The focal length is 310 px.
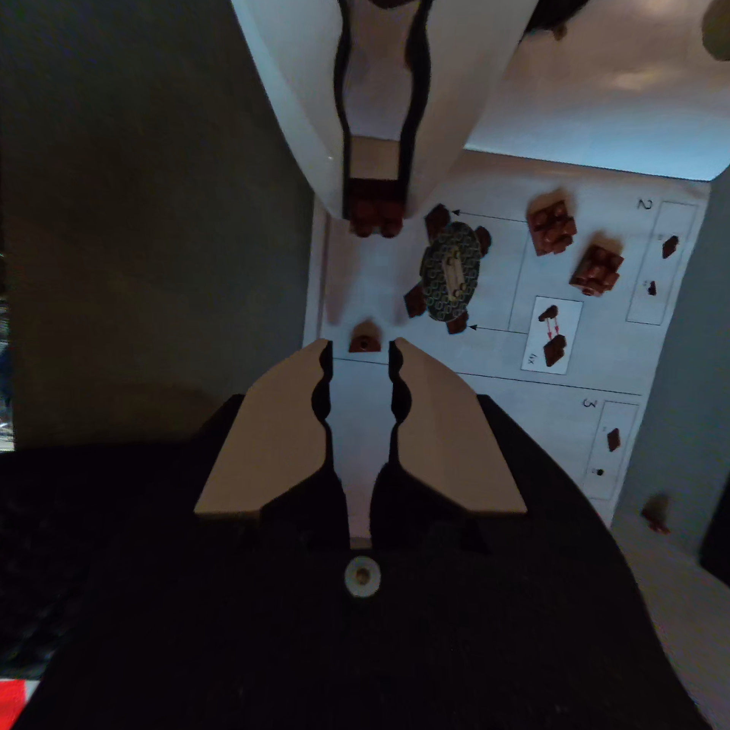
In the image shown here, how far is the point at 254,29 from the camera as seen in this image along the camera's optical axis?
0.224 feet

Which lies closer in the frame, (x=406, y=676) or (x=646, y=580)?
(x=406, y=676)

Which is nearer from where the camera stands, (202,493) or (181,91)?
(202,493)

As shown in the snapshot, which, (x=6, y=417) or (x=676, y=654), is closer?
(x=676, y=654)

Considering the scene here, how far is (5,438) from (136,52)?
26.7 centimetres

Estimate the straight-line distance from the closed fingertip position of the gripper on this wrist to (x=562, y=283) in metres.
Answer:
0.099

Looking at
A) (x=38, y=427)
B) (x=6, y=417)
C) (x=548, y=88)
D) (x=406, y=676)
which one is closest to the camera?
(x=406, y=676)

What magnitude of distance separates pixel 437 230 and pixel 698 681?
30.9 cm

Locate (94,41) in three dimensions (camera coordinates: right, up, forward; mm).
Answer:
(-112, 134, 127)

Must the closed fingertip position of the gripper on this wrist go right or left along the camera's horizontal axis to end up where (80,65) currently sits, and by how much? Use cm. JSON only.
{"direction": "left", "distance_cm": 11.8}

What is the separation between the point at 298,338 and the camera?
0.149 metres

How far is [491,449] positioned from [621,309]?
127 millimetres

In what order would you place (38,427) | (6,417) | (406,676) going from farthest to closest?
1. (6,417)
2. (38,427)
3. (406,676)

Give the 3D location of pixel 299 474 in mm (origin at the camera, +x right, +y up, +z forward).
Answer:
(-15, -25, 69)

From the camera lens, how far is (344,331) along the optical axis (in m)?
0.149

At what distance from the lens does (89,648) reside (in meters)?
0.045

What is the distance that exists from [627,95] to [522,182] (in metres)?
0.049

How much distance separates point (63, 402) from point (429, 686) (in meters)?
0.198

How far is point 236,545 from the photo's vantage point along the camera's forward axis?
5.7 cm

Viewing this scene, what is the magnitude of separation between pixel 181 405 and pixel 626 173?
0.236m

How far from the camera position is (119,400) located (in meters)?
0.154

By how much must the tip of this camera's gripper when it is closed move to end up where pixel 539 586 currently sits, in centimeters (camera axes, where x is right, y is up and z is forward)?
(2.9, -4.6, -9.4)

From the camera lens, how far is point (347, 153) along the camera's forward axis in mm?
84

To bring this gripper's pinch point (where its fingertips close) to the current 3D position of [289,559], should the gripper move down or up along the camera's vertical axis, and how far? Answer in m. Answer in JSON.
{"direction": "down", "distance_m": 0.043}

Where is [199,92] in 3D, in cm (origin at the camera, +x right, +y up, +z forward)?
(-7.1, 11.6, 13.1)

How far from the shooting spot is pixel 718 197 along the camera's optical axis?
13.9cm

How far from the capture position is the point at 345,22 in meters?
0.068
